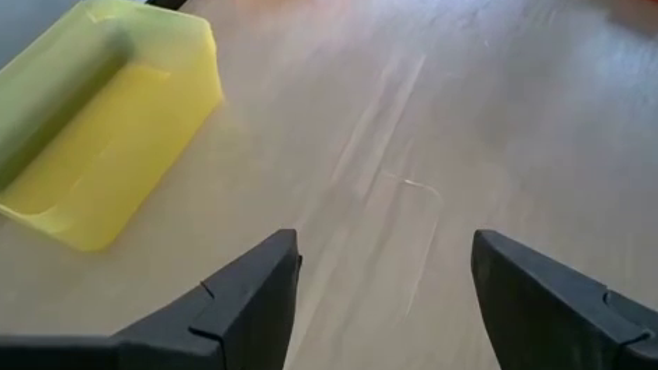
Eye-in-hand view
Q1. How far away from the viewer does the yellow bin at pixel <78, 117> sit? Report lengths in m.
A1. 0.379 m

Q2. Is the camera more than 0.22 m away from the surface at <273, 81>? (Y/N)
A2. Y

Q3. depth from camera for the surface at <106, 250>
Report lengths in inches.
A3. 12.2 in

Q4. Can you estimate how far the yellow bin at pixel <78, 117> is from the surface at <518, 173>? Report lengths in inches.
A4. 13.9 in

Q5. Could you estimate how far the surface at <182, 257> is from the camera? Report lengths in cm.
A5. 30.4 cm

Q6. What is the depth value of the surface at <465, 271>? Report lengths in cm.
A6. 28.3 cm

